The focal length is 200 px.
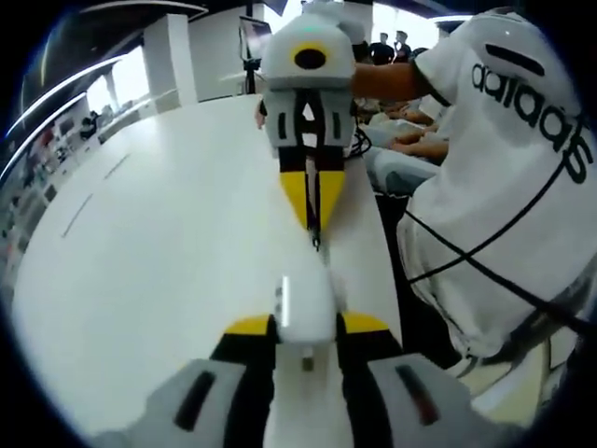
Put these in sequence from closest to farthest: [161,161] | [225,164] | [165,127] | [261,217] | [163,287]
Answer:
[163,287], [261,217], [225,164], [161,161], [165,127]

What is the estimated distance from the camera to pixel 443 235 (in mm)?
224

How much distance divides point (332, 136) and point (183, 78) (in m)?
4.604

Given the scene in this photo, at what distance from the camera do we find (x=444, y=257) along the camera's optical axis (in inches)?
8.63

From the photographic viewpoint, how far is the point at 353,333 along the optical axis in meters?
0.083

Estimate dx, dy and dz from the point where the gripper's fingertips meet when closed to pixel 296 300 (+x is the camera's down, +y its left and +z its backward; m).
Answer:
(-0.009, 0.001, 0.022)

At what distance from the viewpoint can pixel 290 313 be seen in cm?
9.8

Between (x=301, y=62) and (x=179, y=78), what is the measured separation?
4.491 metres

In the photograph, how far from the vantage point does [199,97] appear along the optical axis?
12.475ft

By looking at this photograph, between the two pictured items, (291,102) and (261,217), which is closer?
(291,102)

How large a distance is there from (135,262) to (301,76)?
24.1 centimetres

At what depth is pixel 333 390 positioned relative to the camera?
0.300ft

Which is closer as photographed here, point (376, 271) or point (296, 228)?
point (376, 271)

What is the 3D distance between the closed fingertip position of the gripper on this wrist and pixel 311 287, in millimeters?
24

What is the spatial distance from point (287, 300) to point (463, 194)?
25.6 centimetres

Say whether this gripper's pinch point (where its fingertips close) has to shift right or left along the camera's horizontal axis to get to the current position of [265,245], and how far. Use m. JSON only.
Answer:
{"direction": "left", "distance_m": 0.031}

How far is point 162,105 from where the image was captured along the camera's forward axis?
247.4 cm

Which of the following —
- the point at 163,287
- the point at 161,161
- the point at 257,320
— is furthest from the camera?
the point at 161,161

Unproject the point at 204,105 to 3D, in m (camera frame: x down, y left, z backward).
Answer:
(-0.474, 0.393, -0.611)

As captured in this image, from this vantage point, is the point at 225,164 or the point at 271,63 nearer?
the point at 271,63

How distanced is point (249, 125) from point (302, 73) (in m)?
0.291

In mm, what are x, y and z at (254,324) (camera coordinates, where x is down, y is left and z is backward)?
(54, 26, -93)

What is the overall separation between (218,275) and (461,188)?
30.8 centimetres

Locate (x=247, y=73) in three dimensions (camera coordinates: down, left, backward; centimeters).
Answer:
(-73.3, 27.0, -72.6)

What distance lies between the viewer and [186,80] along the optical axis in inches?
109.43

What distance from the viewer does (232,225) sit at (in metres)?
0.186

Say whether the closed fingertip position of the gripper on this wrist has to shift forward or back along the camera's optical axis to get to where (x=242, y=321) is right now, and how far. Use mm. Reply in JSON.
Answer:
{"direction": "back", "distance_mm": 30}
